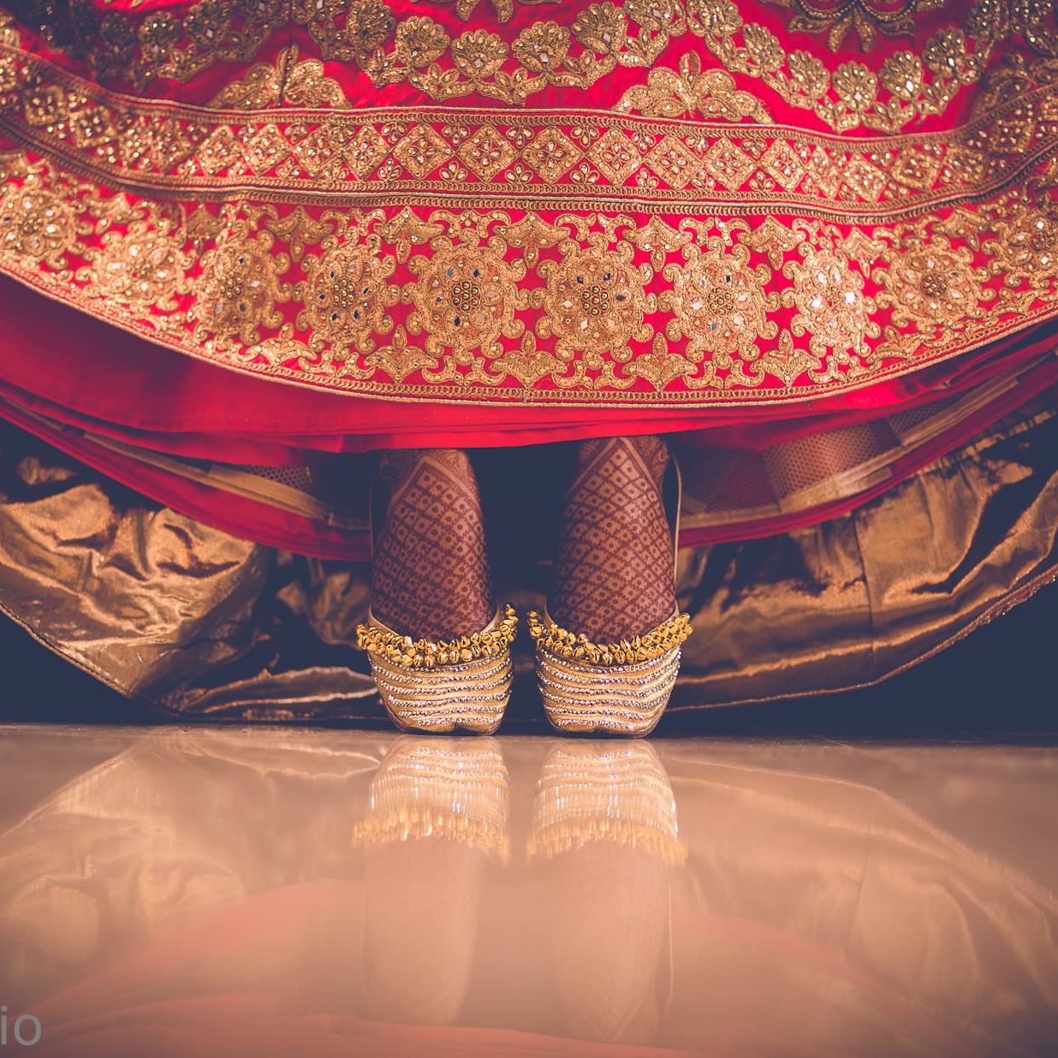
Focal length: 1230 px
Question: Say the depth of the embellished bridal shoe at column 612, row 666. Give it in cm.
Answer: approximately 70.8 cm

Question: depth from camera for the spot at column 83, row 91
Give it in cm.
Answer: approximately 73.4 cm

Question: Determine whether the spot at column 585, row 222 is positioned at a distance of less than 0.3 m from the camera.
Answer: nope

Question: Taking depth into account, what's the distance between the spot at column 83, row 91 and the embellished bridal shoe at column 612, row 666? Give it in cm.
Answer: approximately 46.4 cm

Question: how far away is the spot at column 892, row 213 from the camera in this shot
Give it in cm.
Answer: approximately 73.0 cm

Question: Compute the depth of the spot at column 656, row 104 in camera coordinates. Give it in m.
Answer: approximately 0.691 m

